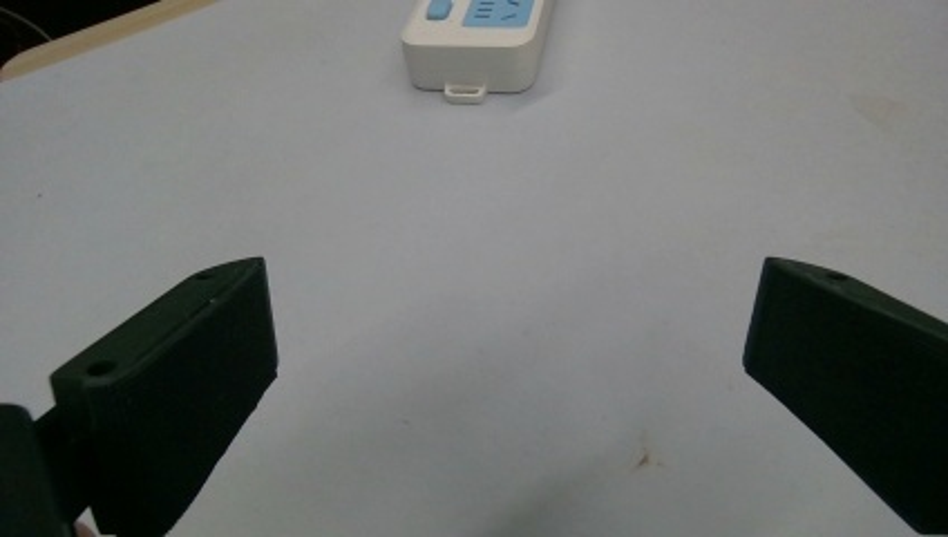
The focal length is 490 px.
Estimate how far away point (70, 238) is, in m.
0.230
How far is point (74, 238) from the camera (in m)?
0.230
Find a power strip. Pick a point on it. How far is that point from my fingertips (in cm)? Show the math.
Where the fingertips would meet: pixel (518, 296), depth ≈ 11.2 cm
Power strip: pixel (472, 39), depth ≈ 24.1 cm
Forward = object depth - fingertip depth = 24.1 - 11.2 = 12.9 cm
Right of the fingertips ≈ -1.0 cm
Down from the fingertips ≈ -12.1 cm
Distance = sqrt(forward^2 + right^2 + down^2) = sqrt(12.9^2 + (-1.0)^2 + (-12.1)^2) = 17.7 cm
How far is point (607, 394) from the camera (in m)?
0.160
